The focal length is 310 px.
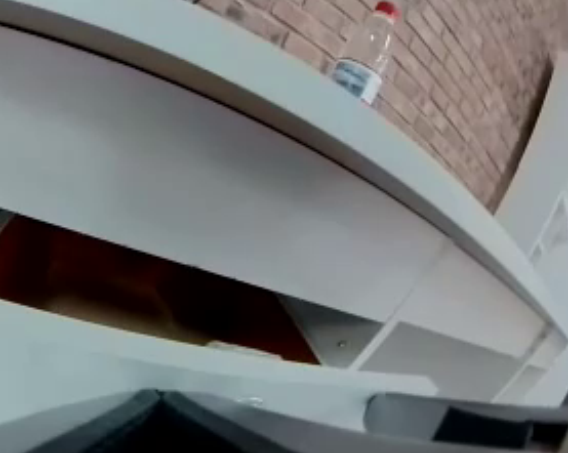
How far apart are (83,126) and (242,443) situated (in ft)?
0.41

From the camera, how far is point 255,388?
12.7 centimetres

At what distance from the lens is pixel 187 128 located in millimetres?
123

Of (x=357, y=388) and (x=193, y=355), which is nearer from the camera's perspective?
(x=193, y=355)

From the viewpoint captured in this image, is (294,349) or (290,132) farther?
(294,349)

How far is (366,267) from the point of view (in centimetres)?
20.8

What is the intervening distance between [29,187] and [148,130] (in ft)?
0.19

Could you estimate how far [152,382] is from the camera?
0.333 feet

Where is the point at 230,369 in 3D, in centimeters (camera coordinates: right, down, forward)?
(-1.9, 5.9, 12.1)

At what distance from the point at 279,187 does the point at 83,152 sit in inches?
3.63

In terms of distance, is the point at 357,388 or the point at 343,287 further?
the point at 343,287

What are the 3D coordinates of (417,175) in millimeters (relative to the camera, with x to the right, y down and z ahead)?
(43, -16, 104)

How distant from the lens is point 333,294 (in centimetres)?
20.7

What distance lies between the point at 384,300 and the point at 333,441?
171mm

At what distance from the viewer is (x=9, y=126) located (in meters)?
0.09

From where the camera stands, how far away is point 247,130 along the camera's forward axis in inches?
5.31

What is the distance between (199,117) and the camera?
124 millimetres
